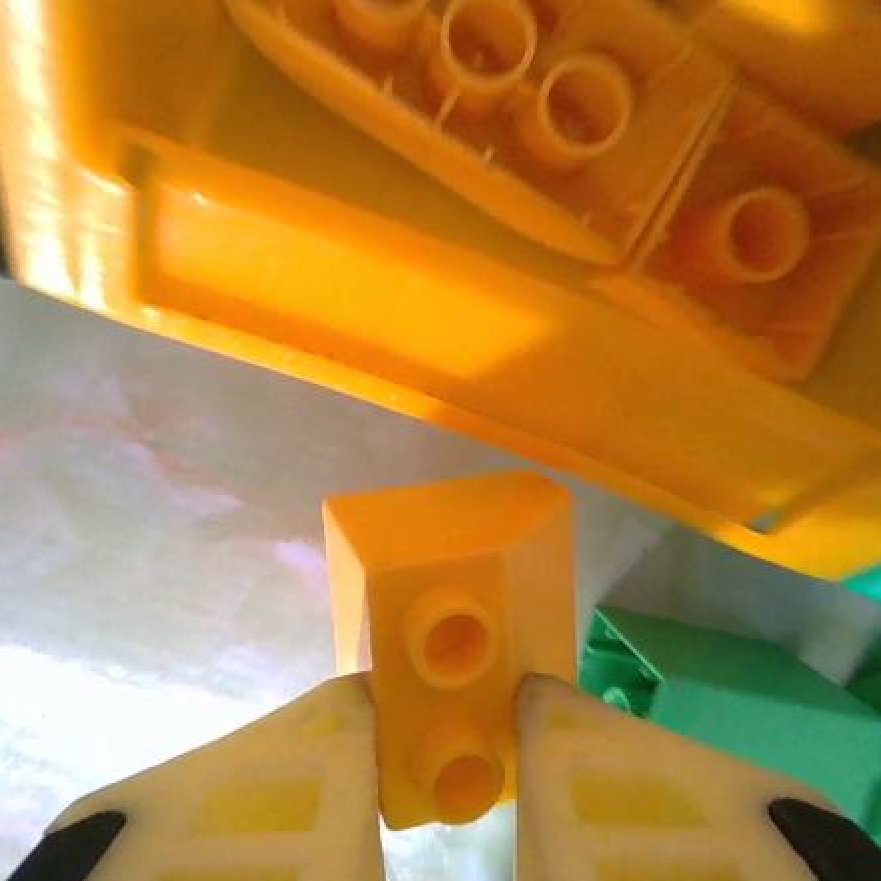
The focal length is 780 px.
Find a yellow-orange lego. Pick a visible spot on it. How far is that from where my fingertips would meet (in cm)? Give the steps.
Where the fingertips would meet: at (445, 721), depth ≈ 9.3 cm
Yellow-orange lego: at (454, 586), depth ≈ 8.5 cm
Ahead = object depth - fingertip depth = 8.5 - 9.3 = -0.8 cm
Right of the fingertips ≈ 0.1 cm
Down from the fingertips ≈ -1.8 cm
Straight-line distance = sqrt(ahead^2 + right^2 + down^2) = sqrt((-0.8)^2 + 0.1^2 + (-1.8)^2) = 2.0 cm
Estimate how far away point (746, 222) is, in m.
0.117
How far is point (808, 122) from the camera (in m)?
0.118
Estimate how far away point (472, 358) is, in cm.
9.6
